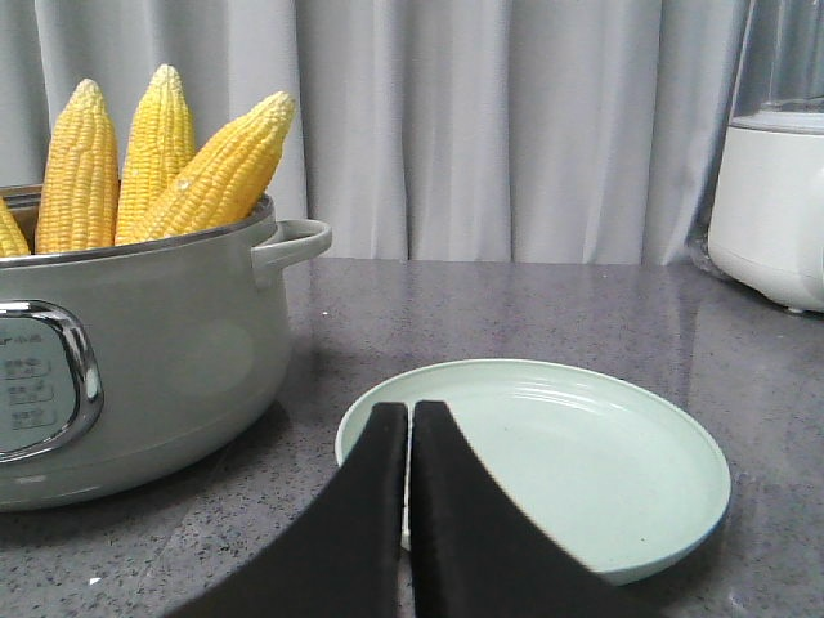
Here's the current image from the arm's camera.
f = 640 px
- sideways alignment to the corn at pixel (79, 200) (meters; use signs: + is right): -0.21
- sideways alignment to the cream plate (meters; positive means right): 0.11
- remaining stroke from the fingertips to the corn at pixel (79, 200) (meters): 0.31
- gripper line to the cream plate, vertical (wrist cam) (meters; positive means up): -0.14
